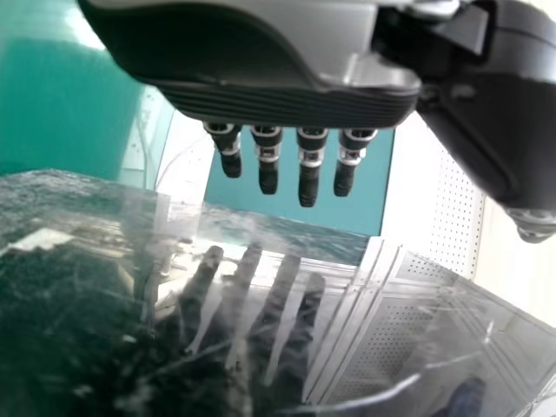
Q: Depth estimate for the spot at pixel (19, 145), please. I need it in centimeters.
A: 14 cm
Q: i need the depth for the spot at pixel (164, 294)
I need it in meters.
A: 0.07 m
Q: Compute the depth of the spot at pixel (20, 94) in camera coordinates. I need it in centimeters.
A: 13 cm
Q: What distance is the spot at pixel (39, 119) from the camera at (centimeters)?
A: 16 cm
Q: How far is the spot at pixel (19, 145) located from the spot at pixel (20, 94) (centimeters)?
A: 3 cm
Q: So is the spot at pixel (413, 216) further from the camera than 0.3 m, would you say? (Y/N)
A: Y
